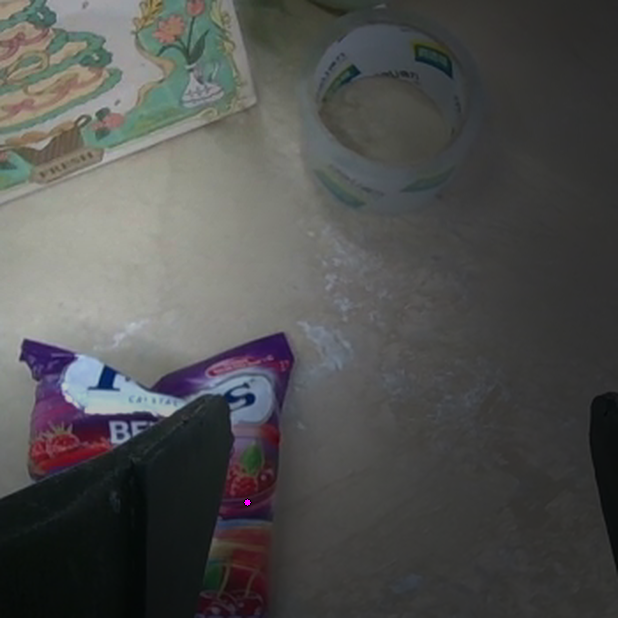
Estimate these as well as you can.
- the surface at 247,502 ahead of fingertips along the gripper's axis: 2 in.
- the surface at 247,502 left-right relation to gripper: Left.
